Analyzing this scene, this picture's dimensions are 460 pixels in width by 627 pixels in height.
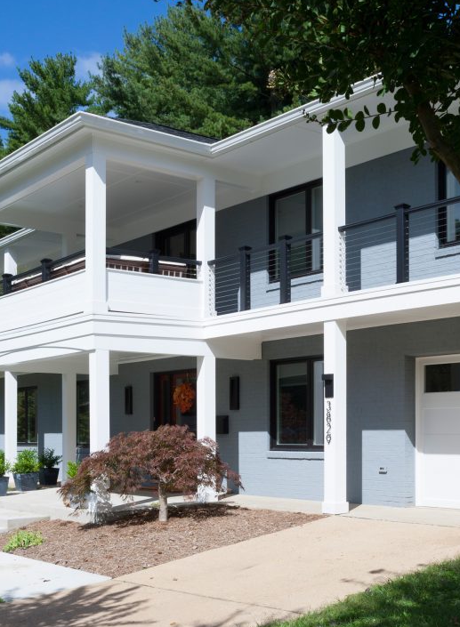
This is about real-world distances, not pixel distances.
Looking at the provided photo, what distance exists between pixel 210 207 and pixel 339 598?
30.6 ft

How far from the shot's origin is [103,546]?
11011mm

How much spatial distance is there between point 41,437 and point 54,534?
1177 cm

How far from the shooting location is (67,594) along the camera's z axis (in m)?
8.51

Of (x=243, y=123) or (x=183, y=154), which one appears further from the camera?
(x=243, y=123)

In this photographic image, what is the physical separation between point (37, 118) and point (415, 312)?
26818 millimetres

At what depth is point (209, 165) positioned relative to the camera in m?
15.3

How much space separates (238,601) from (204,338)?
307 inches

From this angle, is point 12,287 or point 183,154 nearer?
point 183,154

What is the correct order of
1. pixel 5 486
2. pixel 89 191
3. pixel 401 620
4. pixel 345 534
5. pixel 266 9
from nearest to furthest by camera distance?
1. pixel 266 9
2. pixel 401 620
3. pixel 345 534
4. pixel 89 191
5. pixel 5 486

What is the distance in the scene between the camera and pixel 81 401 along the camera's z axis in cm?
2289

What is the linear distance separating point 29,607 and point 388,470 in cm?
678

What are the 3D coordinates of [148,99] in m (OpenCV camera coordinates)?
(-2.71, -7.13, 28.05)

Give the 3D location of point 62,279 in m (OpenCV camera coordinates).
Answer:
(-2.95, -0.59, 14.79)

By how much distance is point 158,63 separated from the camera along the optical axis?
94.9ft

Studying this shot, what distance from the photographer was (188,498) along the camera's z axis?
14365mm

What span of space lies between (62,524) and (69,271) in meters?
4.69

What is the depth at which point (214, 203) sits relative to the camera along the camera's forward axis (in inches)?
623

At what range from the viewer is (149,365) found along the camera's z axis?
61.4 feet

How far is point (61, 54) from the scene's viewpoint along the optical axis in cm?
3554

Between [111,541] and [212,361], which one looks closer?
[111,541]

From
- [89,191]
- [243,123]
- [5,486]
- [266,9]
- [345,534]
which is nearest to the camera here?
[266,9]

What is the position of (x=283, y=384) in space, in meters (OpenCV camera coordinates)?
(1.01, 1.35, 15.60)
